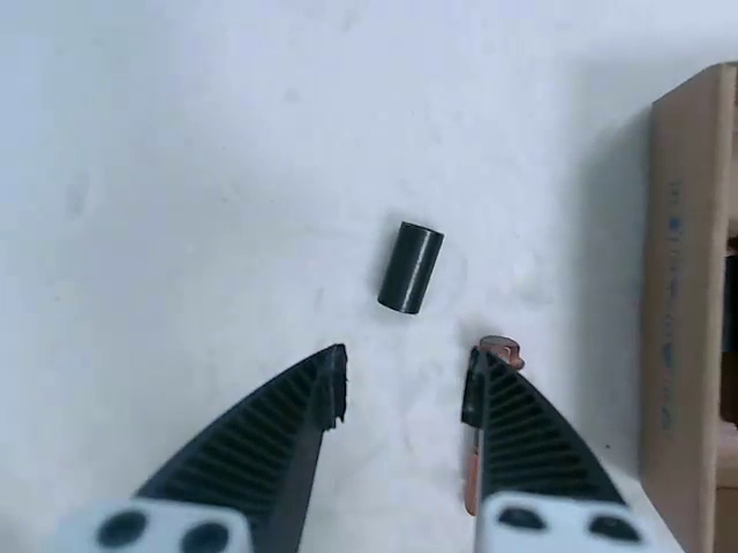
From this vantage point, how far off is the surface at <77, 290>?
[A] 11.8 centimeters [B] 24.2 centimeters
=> [B] 24.2 centimeters
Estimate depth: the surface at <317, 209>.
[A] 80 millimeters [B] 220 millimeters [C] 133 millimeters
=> [B] 220 millimeters
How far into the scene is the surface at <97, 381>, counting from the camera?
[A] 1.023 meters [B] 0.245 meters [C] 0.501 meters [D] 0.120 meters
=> [B] 0.245 meters
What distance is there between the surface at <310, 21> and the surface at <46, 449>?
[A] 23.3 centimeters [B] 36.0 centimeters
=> [A] 23.3 centimeters
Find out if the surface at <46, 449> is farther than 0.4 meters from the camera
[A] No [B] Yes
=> [A] No
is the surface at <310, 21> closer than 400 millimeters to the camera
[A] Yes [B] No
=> [A] Yes
